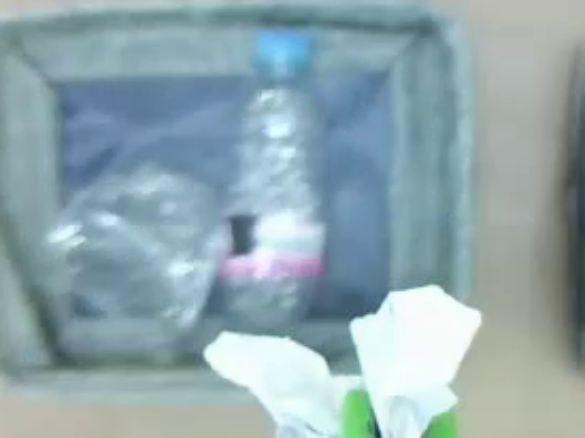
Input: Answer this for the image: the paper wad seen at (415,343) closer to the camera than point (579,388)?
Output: Yep
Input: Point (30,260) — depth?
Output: 48.4 centimetres
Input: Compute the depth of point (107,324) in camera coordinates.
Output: 49.7 centimetres
